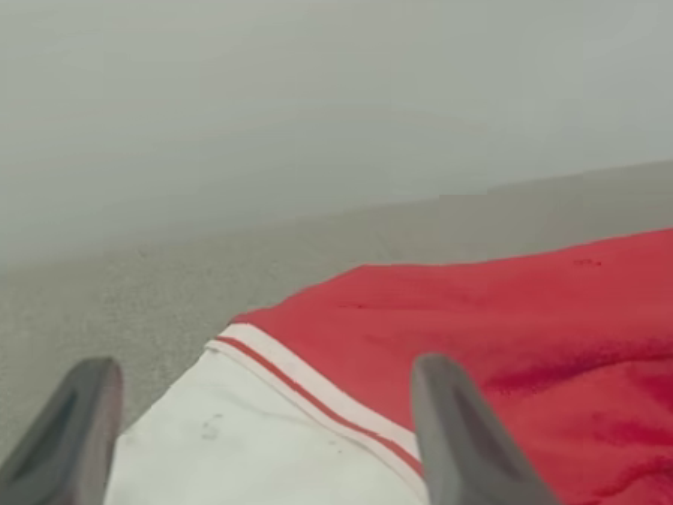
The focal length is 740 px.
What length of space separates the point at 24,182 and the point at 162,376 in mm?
307

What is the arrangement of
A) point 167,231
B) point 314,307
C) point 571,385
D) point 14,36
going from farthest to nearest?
point 167,231
point 14,36
point 314,307
point 571,385

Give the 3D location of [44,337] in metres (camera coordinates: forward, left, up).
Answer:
(0.332, 0.136, -0.039)

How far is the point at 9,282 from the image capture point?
38.1 cm

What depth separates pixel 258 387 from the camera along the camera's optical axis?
0.974ft

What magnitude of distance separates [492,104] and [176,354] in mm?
462

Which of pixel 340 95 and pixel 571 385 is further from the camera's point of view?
pixel 340 95

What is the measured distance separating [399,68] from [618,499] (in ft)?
1.528

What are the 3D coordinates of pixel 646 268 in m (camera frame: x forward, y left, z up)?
(0.279, -0.115, -0.006)

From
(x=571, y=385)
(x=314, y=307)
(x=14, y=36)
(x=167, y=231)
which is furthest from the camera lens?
(x=167, y=231)

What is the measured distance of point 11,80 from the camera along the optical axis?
50.9 centimetres

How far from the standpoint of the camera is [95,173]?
0.565 metres

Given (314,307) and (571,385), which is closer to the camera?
(571,385)

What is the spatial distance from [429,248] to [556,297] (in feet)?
0.471

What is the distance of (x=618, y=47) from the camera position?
72.1 cm

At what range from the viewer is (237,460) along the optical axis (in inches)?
10.37

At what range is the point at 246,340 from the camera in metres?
0.312

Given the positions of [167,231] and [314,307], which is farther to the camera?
[167,231]

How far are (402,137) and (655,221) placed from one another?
263 mm

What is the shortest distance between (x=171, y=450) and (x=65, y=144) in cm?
34.9

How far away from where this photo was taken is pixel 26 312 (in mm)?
352

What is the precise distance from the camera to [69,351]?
322mm

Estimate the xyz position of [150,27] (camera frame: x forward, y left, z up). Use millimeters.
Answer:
(534, 133, 160)
